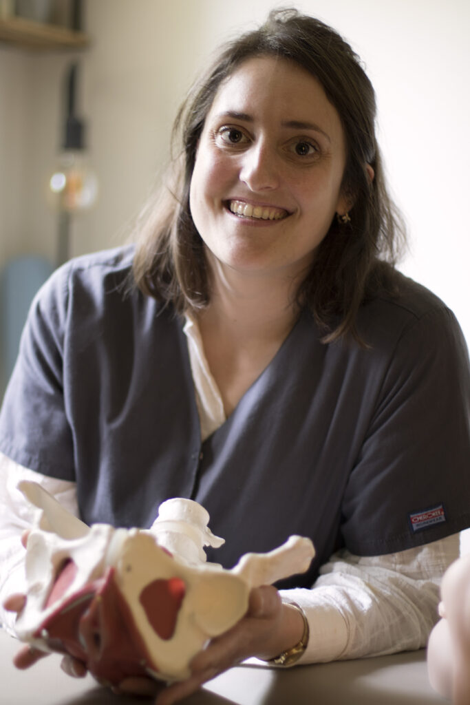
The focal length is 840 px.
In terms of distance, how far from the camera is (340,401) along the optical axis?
1183 millimetres

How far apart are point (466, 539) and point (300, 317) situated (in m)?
0.86

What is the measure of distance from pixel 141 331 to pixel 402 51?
1.04 meters

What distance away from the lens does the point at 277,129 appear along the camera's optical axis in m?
1.14

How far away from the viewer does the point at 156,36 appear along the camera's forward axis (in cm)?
232

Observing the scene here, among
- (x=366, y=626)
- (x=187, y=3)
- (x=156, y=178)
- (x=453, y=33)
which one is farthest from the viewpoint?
(x=187, y=3)

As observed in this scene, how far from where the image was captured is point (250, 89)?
1.16 m

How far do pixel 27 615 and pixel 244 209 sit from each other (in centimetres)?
64

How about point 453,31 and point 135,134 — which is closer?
point 453,31

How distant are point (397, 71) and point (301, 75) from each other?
859 mm

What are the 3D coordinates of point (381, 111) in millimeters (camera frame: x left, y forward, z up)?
(-344, 1964, 564)

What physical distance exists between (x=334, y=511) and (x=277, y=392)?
186 mm

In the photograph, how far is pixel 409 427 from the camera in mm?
1133

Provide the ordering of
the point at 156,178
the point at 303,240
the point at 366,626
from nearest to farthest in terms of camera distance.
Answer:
the point at 366,626
the point at 303,240
the point at 156,178

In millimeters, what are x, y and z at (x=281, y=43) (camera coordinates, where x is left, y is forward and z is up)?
(-64, 1170, 432)

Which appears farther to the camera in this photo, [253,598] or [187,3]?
[187,3]

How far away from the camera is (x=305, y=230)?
1181 millimetres

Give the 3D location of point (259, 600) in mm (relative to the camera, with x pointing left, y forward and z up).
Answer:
(-22, 754, -223)

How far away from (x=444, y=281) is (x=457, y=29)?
55 centimetres

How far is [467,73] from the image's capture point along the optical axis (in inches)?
71.4

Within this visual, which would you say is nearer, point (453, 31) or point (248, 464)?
point (248, 464)

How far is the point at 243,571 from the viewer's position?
0.72 meters

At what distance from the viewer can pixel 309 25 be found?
1.20 m
